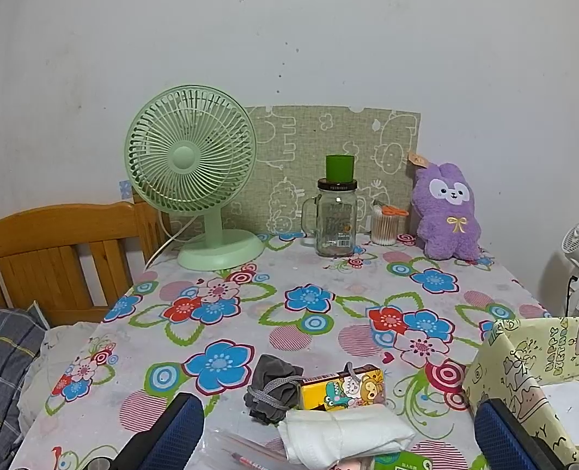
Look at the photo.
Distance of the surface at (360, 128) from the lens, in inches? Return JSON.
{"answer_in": 26.8}
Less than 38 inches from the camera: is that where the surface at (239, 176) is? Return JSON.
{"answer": true}
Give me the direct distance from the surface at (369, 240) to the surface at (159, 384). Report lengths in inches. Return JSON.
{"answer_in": 20.1}
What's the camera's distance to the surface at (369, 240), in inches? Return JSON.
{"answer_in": 27.5}
